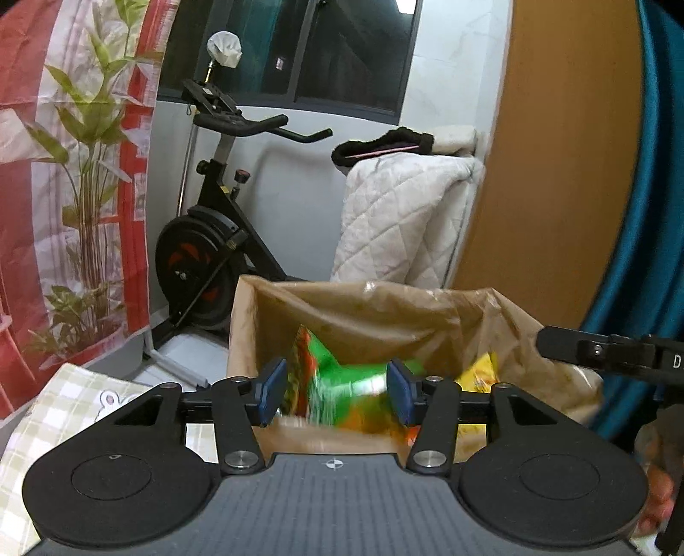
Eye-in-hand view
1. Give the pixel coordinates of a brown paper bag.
(x=375, y=307)
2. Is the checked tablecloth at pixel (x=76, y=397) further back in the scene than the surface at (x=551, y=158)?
no
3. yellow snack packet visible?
yes
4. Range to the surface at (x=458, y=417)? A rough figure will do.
Its depth is about 3 in.
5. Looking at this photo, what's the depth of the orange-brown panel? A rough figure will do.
17 in from the camera.
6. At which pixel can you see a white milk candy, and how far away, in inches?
I can't see the white milk candy here.
